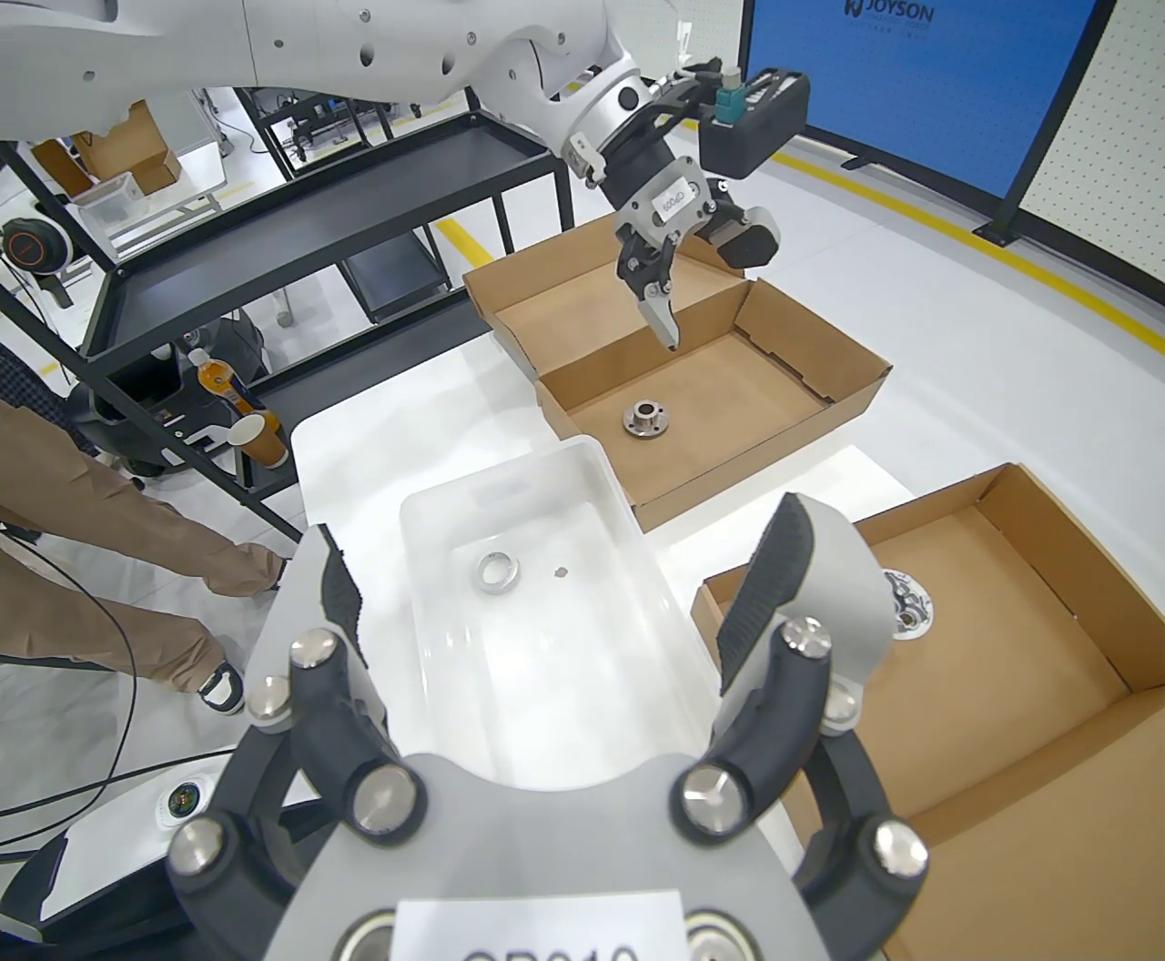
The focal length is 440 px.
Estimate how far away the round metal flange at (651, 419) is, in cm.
52.6
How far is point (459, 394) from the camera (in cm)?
60.3
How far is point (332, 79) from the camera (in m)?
0.28
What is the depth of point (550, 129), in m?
0.31
